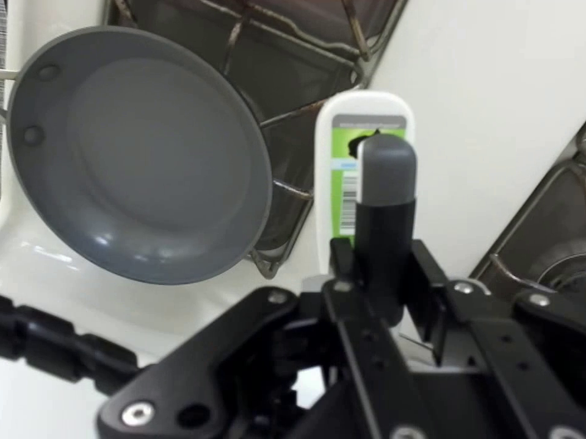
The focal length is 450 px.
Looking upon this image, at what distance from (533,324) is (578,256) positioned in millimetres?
355

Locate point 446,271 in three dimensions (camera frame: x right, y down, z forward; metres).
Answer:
(0.149, 0.050, 0.435)

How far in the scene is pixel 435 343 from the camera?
0.132 m

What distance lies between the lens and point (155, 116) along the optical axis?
36.2 centimetres

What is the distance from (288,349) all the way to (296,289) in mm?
354

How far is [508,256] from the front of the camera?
1.379ft

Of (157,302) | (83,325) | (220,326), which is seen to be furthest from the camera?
(157,302)

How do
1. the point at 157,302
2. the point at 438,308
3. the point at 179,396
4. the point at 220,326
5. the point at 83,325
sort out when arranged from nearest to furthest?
the point at 179,396 → the point at 220,326 → the point at 438,308 → the point at 83,325 → the point at 157,302

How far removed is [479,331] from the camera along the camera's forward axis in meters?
0.098

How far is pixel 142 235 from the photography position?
1.319ft

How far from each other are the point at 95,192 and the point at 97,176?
0.046 ft

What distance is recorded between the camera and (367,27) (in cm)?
34.9

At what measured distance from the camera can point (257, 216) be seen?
1.142ft

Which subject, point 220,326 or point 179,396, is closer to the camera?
point 179,396

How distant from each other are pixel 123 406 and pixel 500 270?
0.405 meters

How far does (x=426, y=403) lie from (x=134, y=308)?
42.4 cm

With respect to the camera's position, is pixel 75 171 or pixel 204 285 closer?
pixel 75 171

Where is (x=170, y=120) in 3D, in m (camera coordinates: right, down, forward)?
(-0.099, -0.080, 0.361)

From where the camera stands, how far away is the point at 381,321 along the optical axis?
4.09 inches

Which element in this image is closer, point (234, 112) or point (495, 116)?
point (234, 112)

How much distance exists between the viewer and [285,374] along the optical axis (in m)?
0.122

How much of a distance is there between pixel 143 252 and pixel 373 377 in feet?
1.122

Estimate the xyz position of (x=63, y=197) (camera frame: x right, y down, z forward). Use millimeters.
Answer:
(-193, -18, 377)
